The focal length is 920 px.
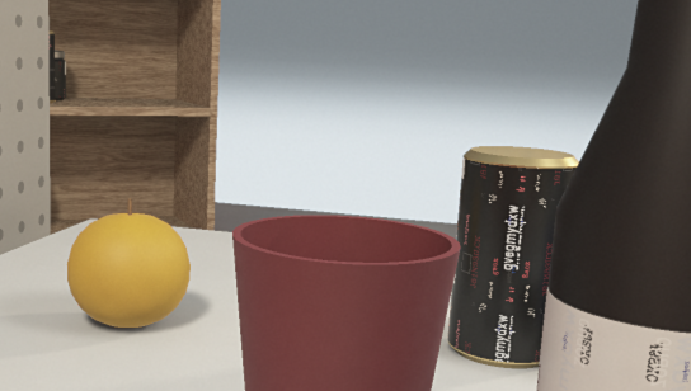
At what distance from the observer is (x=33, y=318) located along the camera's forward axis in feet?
1.856

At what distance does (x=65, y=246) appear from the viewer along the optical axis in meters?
0.757

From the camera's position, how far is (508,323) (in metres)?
0.524

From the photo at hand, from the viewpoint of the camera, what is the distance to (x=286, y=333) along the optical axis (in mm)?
306

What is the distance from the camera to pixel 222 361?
1.681 feet

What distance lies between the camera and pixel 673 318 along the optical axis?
0.748ft

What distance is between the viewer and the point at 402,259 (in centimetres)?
36.5

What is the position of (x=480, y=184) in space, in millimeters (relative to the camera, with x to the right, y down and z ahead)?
(76, -6, 523)

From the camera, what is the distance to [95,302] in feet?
1.742

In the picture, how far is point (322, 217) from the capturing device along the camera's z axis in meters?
0.371
